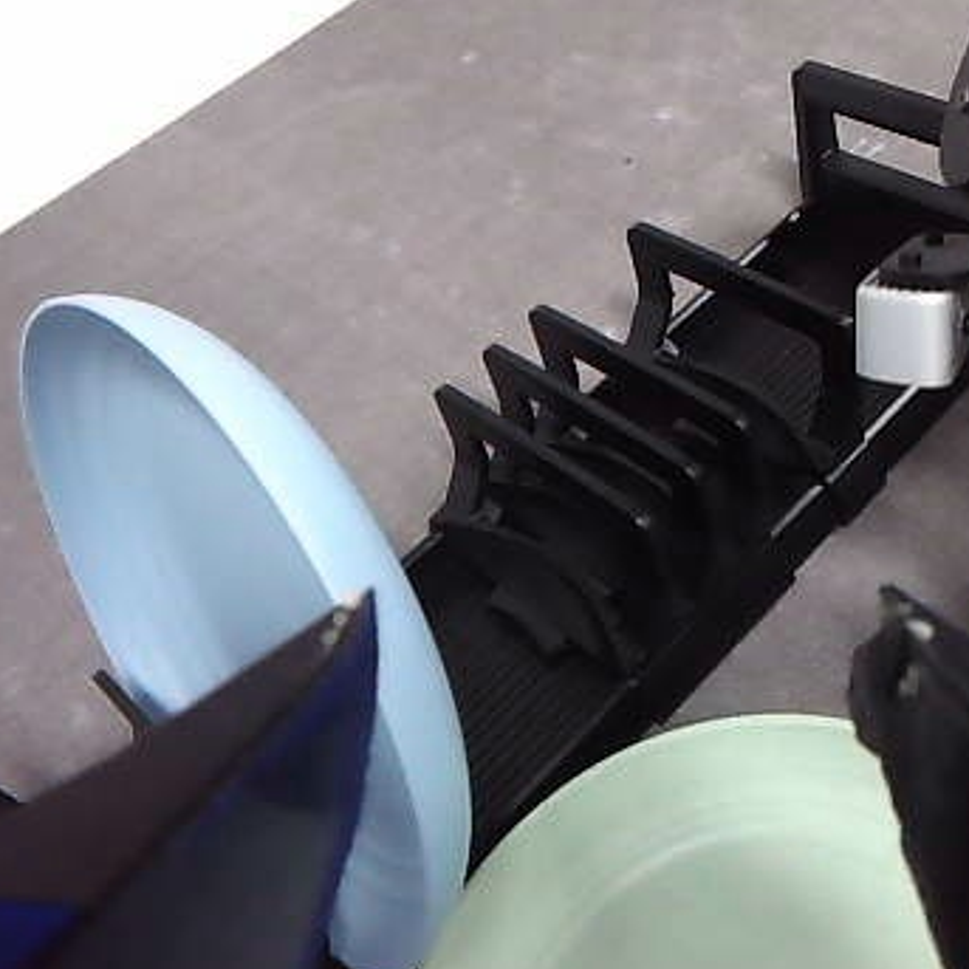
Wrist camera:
Suppose the long black plate rack at column 662, row 402 gets flicked horizontally so it crosses the whole picture before leaving. Does it go right or left?
=> left
If the light blue plate at column 224, row 543 gets towed away from the middle of the image, which side goes last, right or left?
=> right
